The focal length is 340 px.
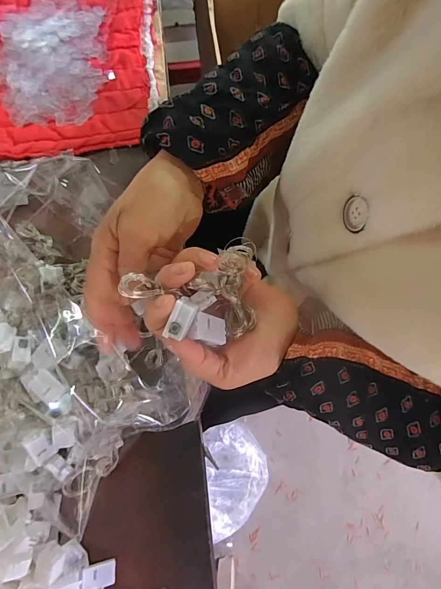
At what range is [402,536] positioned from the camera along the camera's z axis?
95.9 centimetres

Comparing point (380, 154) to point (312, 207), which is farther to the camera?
point (312, 207)

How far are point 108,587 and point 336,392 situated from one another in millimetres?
276

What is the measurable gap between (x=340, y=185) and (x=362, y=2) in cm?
10.7

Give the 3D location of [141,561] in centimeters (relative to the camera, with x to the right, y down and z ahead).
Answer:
(-6.7, 24.6, 33.2)

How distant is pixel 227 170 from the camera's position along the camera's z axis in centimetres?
26.8

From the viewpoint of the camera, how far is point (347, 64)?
21.7cm

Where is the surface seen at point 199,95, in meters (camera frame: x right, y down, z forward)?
(-0.012, -0.157, 0.265)

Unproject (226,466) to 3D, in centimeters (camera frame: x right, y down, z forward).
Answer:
(3.3, 43.9, 89.4)

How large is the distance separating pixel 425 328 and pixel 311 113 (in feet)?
0.576

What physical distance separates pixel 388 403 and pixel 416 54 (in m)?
0.240

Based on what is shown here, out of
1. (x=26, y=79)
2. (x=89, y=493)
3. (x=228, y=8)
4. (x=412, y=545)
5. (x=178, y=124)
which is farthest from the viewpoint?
(x=412, y=545)

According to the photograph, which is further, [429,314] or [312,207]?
[312,207]

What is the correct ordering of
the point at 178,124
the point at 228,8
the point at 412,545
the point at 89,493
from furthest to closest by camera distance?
1. the point at 412,545
2. the point at 228,8
3. the point at 89,493
4. the point at 178,124

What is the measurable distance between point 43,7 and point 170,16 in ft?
3.577

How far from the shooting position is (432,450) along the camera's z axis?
0.271 m

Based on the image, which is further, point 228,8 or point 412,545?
point 412,545

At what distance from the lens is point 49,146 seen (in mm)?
399

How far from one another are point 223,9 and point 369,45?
0.862 meters

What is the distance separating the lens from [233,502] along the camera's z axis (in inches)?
34.86

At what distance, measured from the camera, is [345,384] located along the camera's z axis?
262mm

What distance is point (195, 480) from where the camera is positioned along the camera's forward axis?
1.116 ft

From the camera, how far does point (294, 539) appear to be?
97.0 cm
